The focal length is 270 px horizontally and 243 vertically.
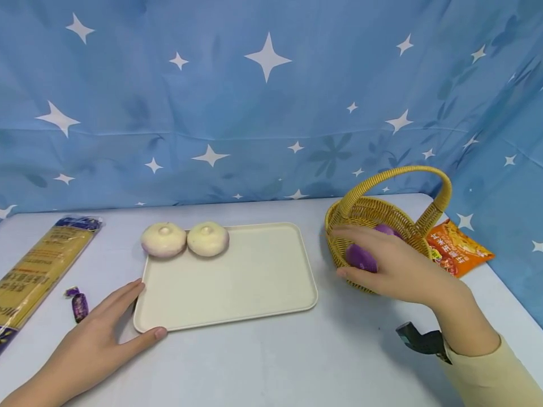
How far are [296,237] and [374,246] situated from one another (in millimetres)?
250

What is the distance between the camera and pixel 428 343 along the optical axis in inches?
13.25

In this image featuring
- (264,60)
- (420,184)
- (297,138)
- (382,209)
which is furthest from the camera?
(420,184)

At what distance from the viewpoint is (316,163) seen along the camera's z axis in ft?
1.86

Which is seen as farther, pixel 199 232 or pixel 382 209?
pixel 382 209

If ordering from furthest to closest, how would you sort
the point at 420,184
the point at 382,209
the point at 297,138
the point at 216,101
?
the point at 420,184 > the point at 382,209 > the point at 297,138 > the point at 216,101

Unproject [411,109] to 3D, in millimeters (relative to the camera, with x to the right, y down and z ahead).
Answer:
(275, -206, 496)

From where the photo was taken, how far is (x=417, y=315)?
0.47 meters

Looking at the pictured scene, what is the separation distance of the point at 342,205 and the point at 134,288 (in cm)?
37.6

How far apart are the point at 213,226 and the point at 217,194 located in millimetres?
124

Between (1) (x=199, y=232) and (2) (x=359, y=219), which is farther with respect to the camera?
(2) (x=359, y=219)

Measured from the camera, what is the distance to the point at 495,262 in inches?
21.06

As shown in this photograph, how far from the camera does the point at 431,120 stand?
52.8 centimetres

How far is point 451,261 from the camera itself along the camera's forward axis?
1.728 ft

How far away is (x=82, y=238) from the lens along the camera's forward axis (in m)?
0.55

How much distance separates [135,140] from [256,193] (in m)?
0.27

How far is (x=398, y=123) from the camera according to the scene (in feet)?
1.69

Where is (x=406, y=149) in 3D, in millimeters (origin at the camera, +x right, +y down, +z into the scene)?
(312, -140, 585)

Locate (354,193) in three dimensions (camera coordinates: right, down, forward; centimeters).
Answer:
(12.9, -1.8, 40.1)

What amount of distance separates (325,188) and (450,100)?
32.8cm

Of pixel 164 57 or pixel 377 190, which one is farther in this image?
pixel 377 190

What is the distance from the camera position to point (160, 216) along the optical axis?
63.5 cm

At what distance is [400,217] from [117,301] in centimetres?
55.5
